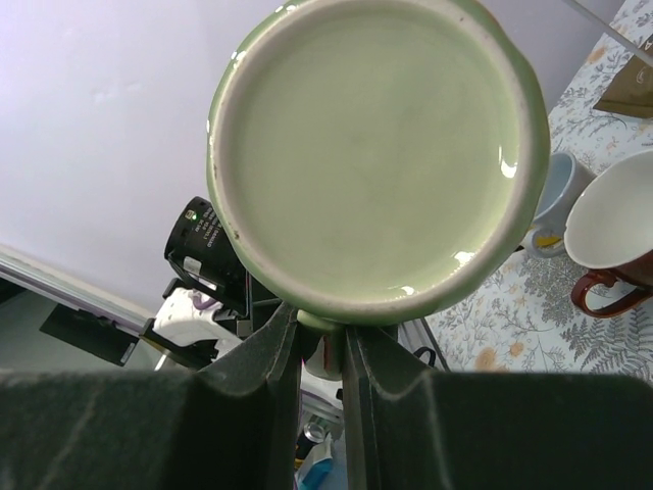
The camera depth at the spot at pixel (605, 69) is 0.582m.
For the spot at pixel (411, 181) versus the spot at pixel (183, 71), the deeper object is the spot at pixel (183, 71).
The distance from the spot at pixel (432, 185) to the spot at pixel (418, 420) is 0.063m.
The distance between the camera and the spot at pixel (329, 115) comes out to 0.089m.
